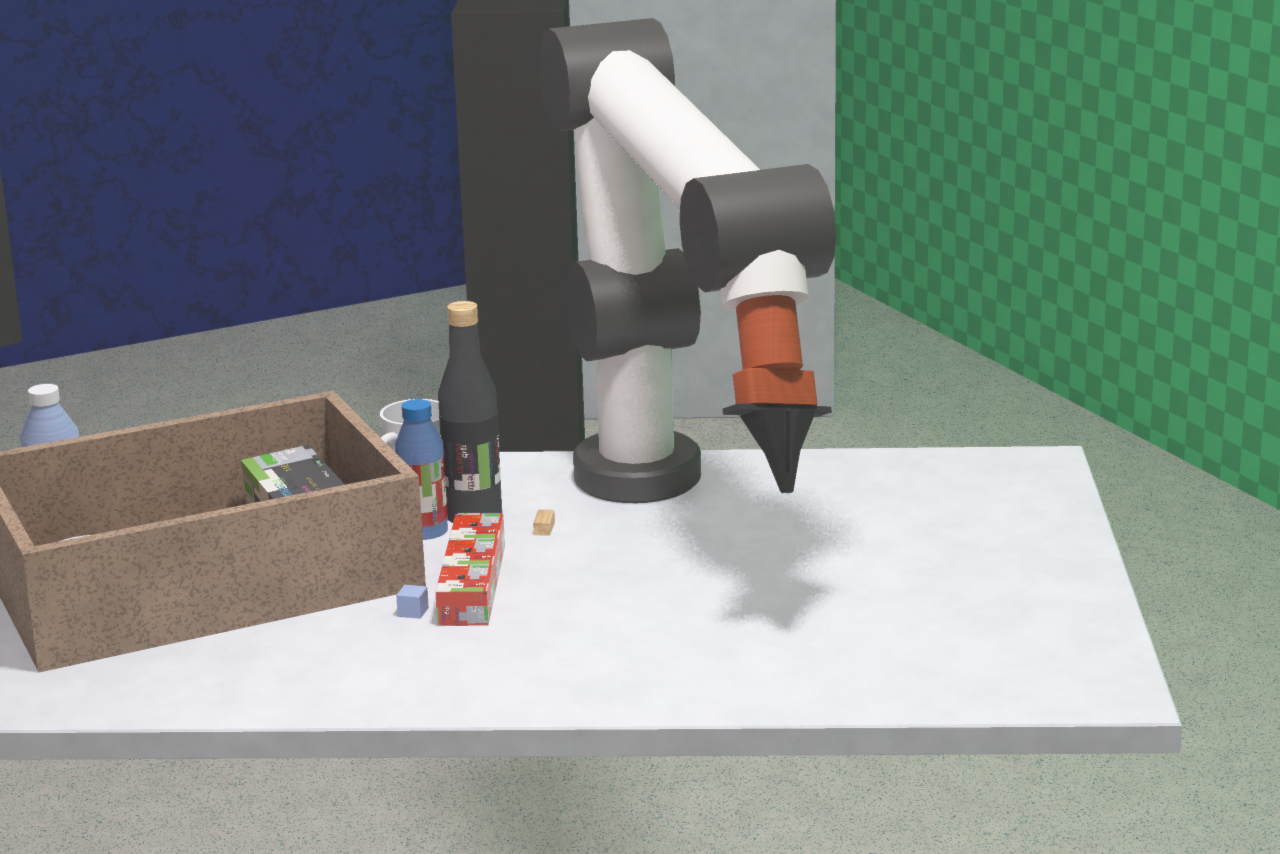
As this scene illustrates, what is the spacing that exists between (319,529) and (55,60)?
140.09 inches

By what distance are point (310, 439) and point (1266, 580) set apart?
2.497m

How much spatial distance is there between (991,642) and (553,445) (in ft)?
5.520

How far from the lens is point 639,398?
2532 mm

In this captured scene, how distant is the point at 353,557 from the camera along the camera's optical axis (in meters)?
2.324

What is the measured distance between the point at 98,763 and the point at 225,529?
1850 mm

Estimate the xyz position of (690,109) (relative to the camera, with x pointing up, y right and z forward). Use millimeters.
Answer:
(309, 49, 2347)

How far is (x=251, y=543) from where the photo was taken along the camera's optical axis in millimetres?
2273

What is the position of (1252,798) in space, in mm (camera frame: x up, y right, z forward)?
(-582, 960, 3782)

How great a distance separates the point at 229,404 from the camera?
5484mm

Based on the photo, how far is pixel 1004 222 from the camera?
5.471 meters

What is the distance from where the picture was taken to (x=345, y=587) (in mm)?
2331

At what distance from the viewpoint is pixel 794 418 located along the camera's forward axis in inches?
85.98

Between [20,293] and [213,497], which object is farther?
[20,293]

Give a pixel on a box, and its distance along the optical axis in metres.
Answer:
(470, 570), 2.317 metres

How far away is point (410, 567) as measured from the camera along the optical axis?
7.724 feet

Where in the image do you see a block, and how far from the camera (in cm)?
[412,601], 230.2 cm

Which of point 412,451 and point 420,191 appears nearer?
point 412,451

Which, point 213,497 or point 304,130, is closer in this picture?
point 213,497
